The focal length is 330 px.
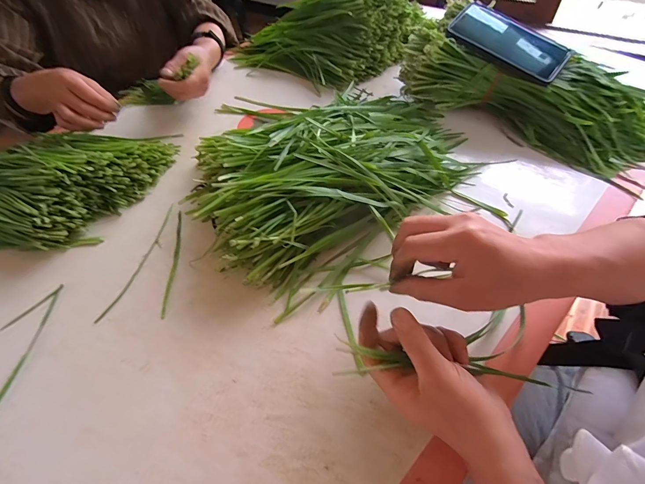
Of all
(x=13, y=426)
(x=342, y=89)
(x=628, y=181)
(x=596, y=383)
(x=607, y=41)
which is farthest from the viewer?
(x=607, y=41)

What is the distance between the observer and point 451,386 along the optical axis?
231 millimetres

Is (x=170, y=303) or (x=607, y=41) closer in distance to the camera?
(x=170, y=303)

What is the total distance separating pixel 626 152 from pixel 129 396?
0.665 metres

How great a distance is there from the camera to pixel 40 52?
2.137ft

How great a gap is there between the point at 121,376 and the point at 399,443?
0.876 ft

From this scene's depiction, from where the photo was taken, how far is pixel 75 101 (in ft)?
1.547

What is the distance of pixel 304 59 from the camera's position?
628 mm

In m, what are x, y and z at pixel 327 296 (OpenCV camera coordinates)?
(0.006, 0.058, 0.352)

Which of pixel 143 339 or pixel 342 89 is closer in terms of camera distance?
pixel 143 339

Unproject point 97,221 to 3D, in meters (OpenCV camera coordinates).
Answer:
(-0.306, -0.028, 0.447)

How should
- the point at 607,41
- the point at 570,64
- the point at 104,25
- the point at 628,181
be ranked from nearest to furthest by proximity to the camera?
the point at 628,181
the point at 570,64
the point at 104,25
the point at 607,41

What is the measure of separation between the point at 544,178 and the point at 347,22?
430 millimetres

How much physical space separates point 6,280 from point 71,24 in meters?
0.560

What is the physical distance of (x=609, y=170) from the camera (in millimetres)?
433

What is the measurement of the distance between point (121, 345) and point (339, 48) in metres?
0.586

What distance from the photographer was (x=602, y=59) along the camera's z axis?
1917mm

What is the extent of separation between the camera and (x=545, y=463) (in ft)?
1.145

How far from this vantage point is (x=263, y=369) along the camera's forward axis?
0.316 m

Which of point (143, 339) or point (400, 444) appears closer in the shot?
point (400, 444)

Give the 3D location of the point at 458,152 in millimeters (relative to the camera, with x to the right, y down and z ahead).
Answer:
(196, -130, 474)

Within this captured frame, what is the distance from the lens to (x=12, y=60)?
0.598 meters

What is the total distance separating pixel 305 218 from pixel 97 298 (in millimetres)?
254
